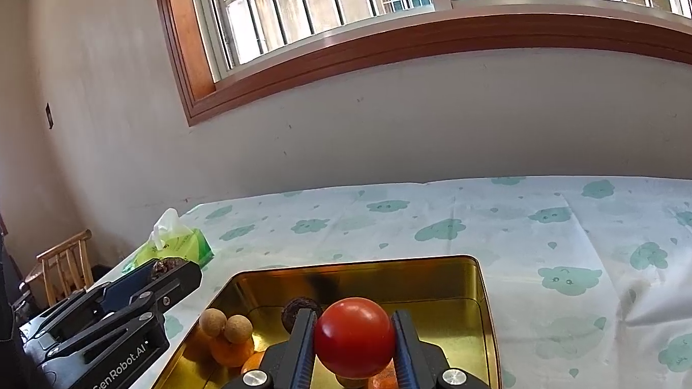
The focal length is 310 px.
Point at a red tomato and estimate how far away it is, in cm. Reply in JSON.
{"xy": [353, 332], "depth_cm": 10.2}
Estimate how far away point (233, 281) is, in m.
0.301
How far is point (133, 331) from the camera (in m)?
0.105
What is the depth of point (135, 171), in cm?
109.7
